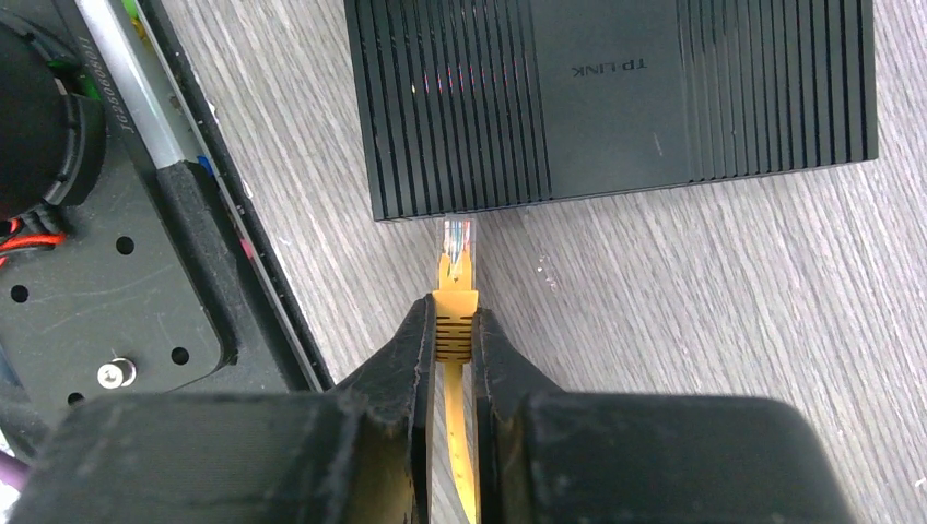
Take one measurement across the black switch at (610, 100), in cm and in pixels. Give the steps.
Physical size: about 14.0 cm
Edge pixels: (359, 110), (874, 90)
Size in the image = sqrt((874 - 359)^2 + (110 - 90)^2) = 515 px
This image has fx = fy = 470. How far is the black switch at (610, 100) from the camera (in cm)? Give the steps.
Depth = focal length * physical size / size in the image = 470 * 14.0 / 515 = 12.8 cm
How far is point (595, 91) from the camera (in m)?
0.128
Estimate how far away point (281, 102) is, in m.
0.157
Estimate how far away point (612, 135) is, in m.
0.130
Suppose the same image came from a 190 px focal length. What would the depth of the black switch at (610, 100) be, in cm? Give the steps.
Depth = focal length * physical size / size in the image = 190 * 14.0 / 515 = 5.2 cm
